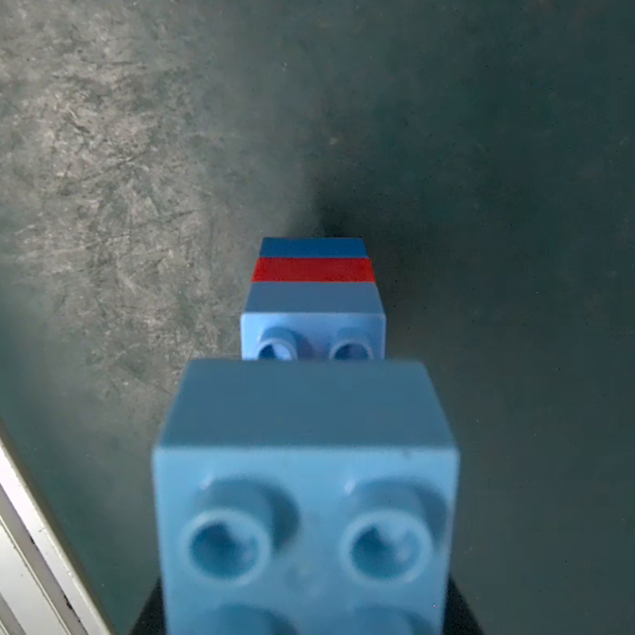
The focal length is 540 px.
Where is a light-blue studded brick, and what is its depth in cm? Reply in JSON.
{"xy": [304, 457], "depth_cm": 5.6}
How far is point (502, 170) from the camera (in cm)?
19.9
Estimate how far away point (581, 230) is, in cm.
20.5
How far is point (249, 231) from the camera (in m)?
0.209
